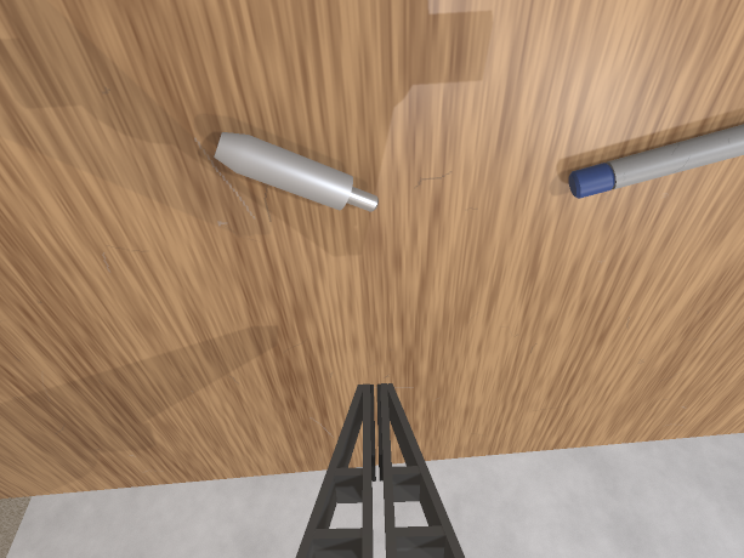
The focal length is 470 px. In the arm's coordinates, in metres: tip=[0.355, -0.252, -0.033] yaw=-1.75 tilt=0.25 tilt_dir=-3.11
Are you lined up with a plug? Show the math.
Plug: at (290, 172)
Where the gripper would land: (365, 270)
Offset right in the picture ≈ -0.021 m
Offset up in the picture ≈ 0.052 m
Picture right, in the arm's axes = (cos(yaw), sin(yaw)) = (cos(-1.75), sin(-1.75)) = (-0.178, -0.984)
Picture up, in the arm's axes = (-sin(yaw), cos(yaw)) = (0.984, -0.178)
Move = offset right * picture right + offset up * picture up = -0.021 * (-0.178, -0.984) + 0.052 * (0.984, -0.178) = (0.055, 0.011) m
Target = tip + move = (0.355, -0.252) + (0.055, 0.011) = (0.410, -0.241) m
Length of the move = sqrt(0.055^2 + 0.011^2) = 0.056 m
Lined up (within 0.02 m)? 0.056 >= 0.02, so no
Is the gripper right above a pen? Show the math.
Pen: at (731, 142)
Where the gripper would land: (365, 270)
Offset right in the picture ≈ 0.112 m
Offset up in the picture ≈ 0.054 m
Picture right, in the arm's axes = (cos(yaw), sin(yaw)) = (cos(-1.75), sin(-1.75)) = (-0.178, -0.984)
Picture up, in the arm's axes = (-sin(yaw), cos(yaw)) = (0.984, -0.178)
Move = offset right * picture right + offset up * picture up = 0.112 * (-0.178, -0.984) + 0.054 * (0.984, -0.178) = (0.033, -0.120) m
Target = tip + move = (0.355, -0.252) + (0.033, -0.120) = (0.388, -0.372) m
Length of the move = sqrt(0.033^2 + (-0.120)^2) = 0.124 m
Lined up (within 0.02 m)? 0.124 >= 0.02, so no
